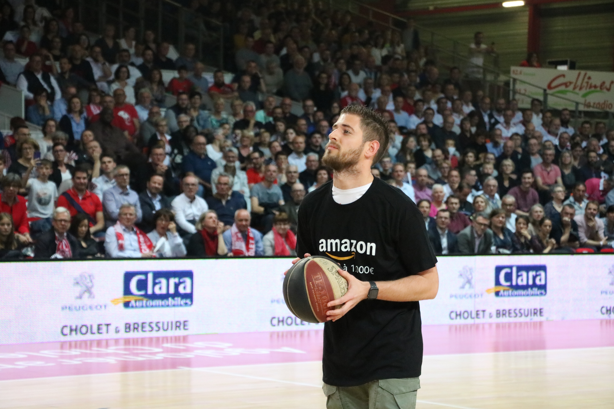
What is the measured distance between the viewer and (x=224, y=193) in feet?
42.2

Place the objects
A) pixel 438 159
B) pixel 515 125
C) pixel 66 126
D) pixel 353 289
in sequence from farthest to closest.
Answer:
pixel 515 125 → pixel 438 159 → pixel 66 126 → pixel 353 289

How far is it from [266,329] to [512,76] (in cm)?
1341

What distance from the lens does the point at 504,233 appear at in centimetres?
1429

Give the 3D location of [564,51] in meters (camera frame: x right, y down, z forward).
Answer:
(8.00, -4.74, 27.44)

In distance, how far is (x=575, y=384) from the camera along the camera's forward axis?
27.4 ft

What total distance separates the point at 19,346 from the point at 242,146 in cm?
547

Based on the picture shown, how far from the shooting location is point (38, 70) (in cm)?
1370

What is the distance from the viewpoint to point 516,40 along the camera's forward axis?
2803cm

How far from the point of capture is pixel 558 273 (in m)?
13.8

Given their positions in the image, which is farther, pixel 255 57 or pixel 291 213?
pixel 255 57

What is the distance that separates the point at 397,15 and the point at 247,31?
12568mm

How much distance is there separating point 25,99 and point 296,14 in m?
8.49

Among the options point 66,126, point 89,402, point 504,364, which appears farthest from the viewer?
point 66,126

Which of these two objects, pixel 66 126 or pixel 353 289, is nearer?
pixel 353 289

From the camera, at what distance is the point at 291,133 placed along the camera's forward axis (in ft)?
49.8

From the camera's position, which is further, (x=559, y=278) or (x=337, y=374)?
(x=559, y=278)

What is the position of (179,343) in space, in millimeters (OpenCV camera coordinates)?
(-1556, 1689, 10773)

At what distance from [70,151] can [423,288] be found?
9475 millimetres

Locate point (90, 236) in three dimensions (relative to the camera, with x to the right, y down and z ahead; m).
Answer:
(-2.72, 0.40, 11.12)

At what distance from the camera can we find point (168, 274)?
36.8 feet

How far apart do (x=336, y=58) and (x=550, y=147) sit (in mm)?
4913

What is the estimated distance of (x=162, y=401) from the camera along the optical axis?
7.29m
